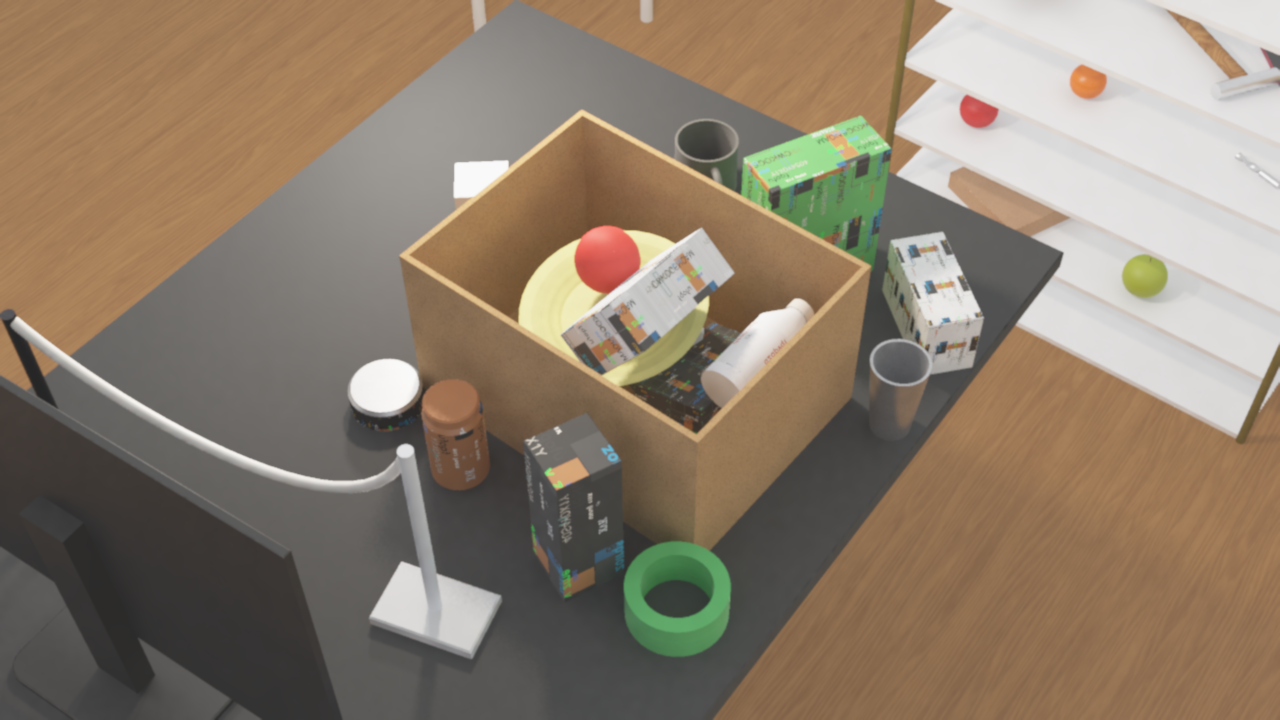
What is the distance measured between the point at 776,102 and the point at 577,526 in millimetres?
2064

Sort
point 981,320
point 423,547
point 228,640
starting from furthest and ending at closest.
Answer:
point 981,320
point 423,547
point 228,640

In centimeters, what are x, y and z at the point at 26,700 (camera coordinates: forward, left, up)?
(161.8, 61.7, -34.2)

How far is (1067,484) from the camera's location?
283.4cm

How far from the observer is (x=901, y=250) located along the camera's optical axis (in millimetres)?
1896

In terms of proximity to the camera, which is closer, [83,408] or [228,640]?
[228,640]

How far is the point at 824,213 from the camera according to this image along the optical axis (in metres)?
1.868

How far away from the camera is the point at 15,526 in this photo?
156.1cm

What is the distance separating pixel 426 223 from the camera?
205.4cm

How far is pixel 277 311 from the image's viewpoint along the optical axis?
1958 mm

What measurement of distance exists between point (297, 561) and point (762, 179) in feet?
2.168

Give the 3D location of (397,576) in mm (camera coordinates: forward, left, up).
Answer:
(1693, 255, -228)

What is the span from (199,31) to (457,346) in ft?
7.221

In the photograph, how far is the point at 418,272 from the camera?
5.600ft

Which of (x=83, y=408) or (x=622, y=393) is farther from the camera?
(x=83, y=408)

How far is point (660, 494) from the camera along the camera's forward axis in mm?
1661

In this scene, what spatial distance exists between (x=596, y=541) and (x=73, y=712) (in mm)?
545

